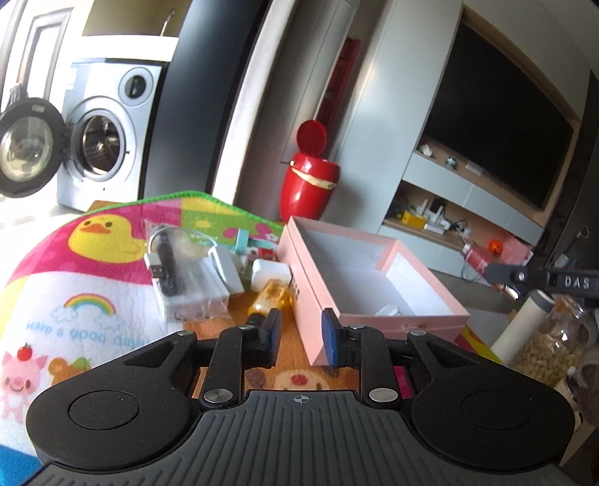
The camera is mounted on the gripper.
can see the clutter:
Yes.
the point at (308,145) z distance from camera (inches):
54.3
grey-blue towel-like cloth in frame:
No.
